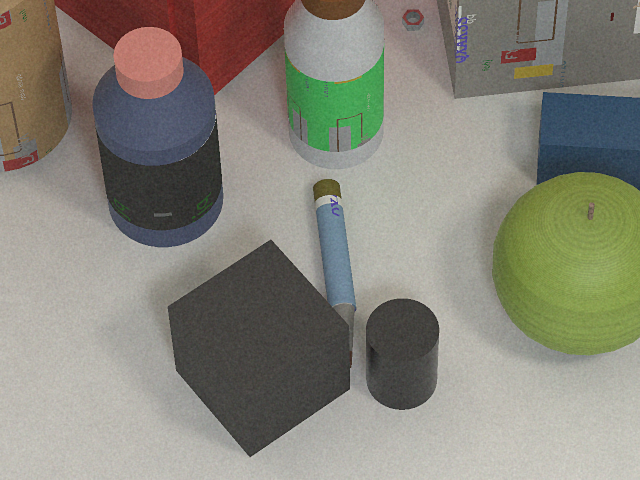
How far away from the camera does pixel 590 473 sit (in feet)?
3.68

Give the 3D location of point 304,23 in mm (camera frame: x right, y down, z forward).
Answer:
(-7, -98, 1136)

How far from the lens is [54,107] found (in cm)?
119.3

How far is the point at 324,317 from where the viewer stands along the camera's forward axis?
1101mm

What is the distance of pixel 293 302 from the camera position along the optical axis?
1106 millimetres

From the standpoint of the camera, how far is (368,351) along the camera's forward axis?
1.12 metres

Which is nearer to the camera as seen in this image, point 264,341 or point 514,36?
point 264,341

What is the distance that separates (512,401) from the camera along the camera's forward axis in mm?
1142

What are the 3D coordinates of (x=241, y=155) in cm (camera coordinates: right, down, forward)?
(-3.8, -4.1, 121.8)

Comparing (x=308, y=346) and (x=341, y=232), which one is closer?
(x=308, y=346)

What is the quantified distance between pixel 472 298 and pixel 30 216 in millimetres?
215

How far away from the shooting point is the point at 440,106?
1.23m

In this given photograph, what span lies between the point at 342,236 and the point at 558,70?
0.460 ft

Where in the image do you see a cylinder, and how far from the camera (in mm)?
[402,353], 1106 mm

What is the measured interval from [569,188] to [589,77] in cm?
13.0

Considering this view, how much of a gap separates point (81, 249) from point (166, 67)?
0.13 m

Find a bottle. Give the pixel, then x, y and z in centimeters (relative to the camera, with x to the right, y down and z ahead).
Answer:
(158, 141), at (-7.2, -4.4, 112.1)

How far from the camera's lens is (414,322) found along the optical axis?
3.655ft
